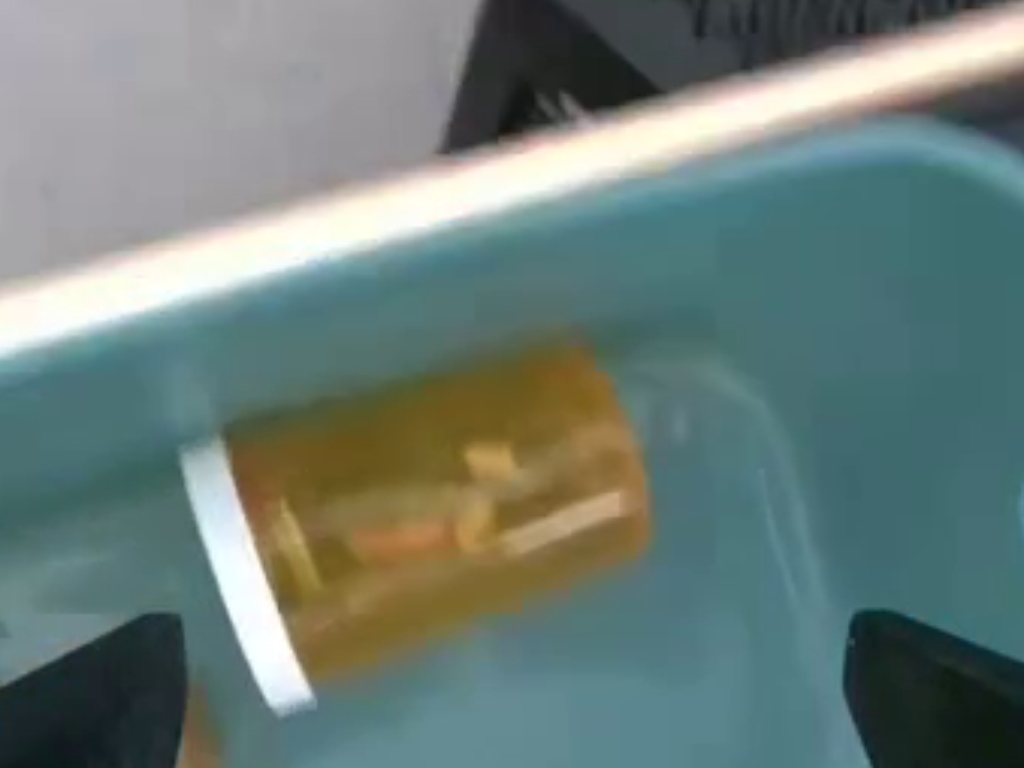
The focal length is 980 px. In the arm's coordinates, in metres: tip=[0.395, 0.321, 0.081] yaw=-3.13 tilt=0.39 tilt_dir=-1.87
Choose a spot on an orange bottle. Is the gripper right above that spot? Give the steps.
Orange bottle: at (427, 512)
Spot straight below the gripper: (461, 614)
Error right in the picture ≈ -0.006 m
Error up in the picture ≈ 0.016 m
Picture right, in the arm's axes = (cos(yaw), sin(yaw)) = (cos(-3.13), sin(-3.13)) = (-1.000, -0.012)
Picture up, in the arm's axes = (-sin(yaw), cos(yaw)) = (0.012, -1.000)
Move = error right × picture right + error up × picture up = -0.006 × (-1.000, -0.012) + 0.016 × (0.012, -1.000) = (0.006, -0.016) m
Target = tip + move = (0.395, 0.321) + (0.006, -0.016) = (0.401, 0.305) m
Distance to move = √(0.006² + (-0.016)²) = 0.017 m
Lined up (within 0.02 m)? 0.017 < 0.02, so yes
